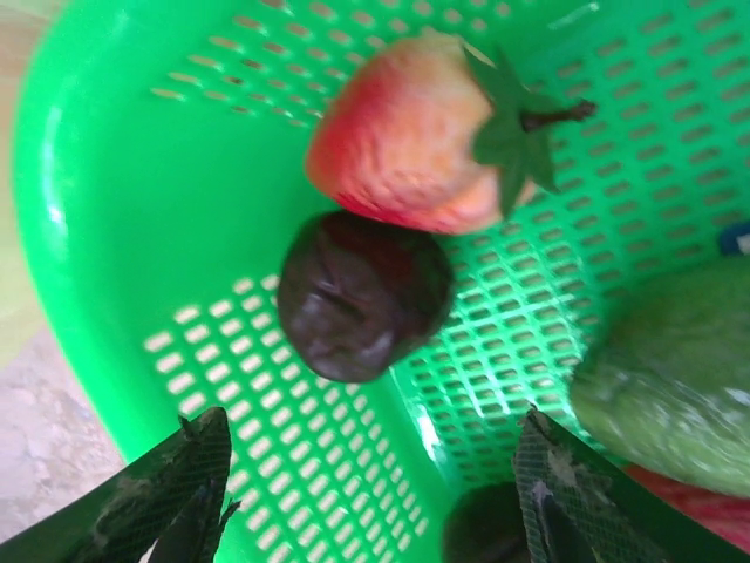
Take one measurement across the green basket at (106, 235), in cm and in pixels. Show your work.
True size ~ 17.8 cm
Edges: (35, 281), (626, 281)
Size in pixels = 626 - 35 = 591 px
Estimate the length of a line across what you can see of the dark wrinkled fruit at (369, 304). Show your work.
True size ~ 5.6 cm
Edges: (279, 280), (443, 324)
Size in pixels = sqrt((443 - 279)**2 + (324 - 280)**2) = 170 px
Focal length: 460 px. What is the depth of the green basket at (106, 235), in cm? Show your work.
Distance = focal length * true size / size in pixels = 460 * 17.8 / 591 = 13.9 cm
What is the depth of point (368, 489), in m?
0.184
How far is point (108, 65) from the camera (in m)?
0.098
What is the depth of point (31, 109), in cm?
10.3
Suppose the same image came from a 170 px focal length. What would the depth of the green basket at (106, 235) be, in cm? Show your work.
Distance = focal length * true size / size in pixels = 170 * 17.8 / 591 = 5.1 cm
